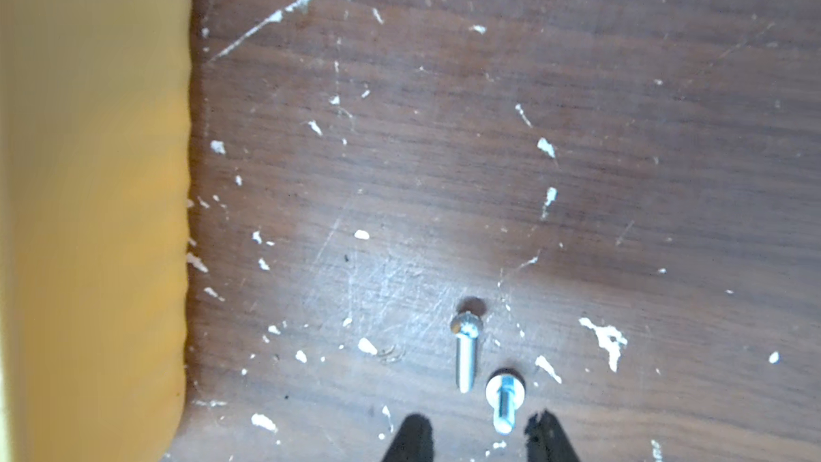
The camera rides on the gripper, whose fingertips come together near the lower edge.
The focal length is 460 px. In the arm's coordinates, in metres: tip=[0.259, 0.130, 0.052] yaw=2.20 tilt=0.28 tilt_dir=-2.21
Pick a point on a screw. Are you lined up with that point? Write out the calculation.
Screw: at (505, 392)
Where the gripper would land: (486, 333)
Error right in the picture ≈ 0.006 m
Error up in the picture ≈ -0.017 m
Picture right, in the arm's axes = (cos(yaw), sin(yaw)) = (cos(2.20), sin(2.20)) = (-0.589, 0.808)
Picture up, in the arm's axes = (-sin(yaw), cos(yaw)) = (-0.808, -0.589)
Move = error right · picture right + error up · picture up = 0.006 · (-0.589, 0.808) + (-0.017) · (-0.808, -0.589) = (0.010, 0.015) m
Goal = tip + move = (0.259, 0.130) + (0.010, 0.015) = (0.269, 0.145) m
Length of the move = √(0.010² + 0.015²) = 0.018 m
Lined up (within 0.02 m)? 0.018 < 0.02, so yes
